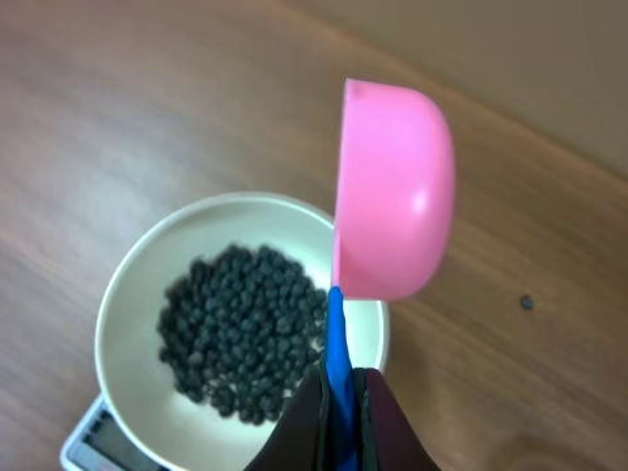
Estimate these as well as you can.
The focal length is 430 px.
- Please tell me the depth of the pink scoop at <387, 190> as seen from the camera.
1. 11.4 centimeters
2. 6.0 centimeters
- 1.
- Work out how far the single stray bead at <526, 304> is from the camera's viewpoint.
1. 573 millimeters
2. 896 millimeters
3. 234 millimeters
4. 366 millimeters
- 4.
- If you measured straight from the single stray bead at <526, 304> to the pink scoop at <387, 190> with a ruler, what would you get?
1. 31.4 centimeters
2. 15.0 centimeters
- 1.
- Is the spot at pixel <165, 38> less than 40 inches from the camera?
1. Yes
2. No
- 1.
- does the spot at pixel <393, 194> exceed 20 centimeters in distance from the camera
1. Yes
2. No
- 2.
